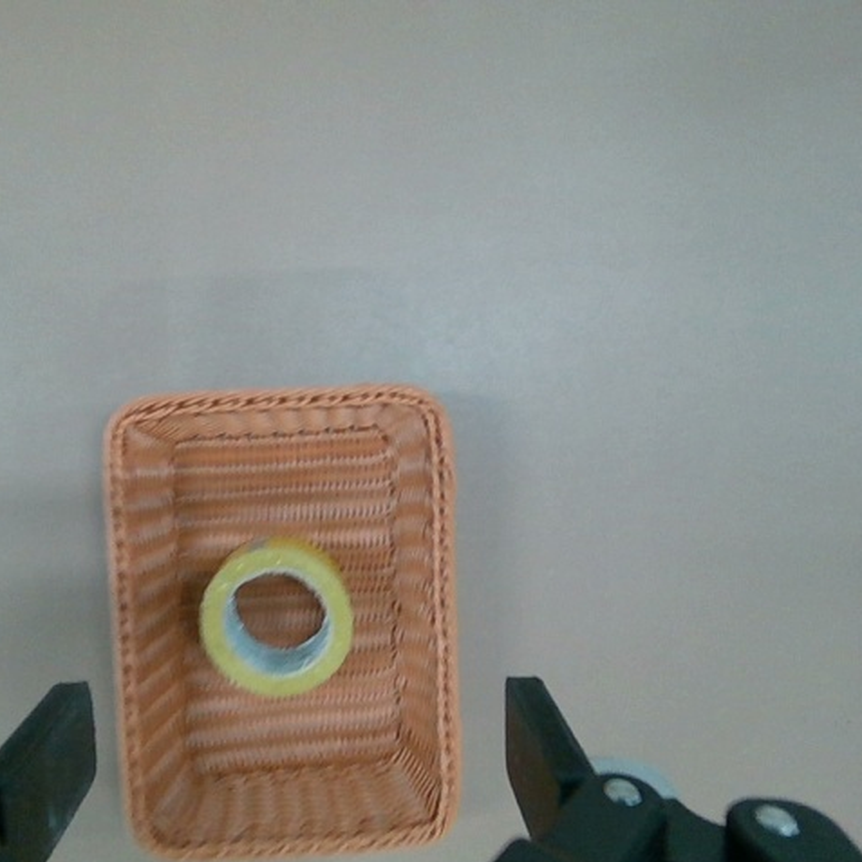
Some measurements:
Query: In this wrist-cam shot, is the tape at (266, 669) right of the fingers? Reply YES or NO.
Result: NO.
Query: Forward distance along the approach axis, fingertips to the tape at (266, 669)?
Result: Approximately 34.3 centimetres.
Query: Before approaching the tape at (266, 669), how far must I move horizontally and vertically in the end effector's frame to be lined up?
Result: Left by 4.5 centimetres / down by 15.5 centimetres.
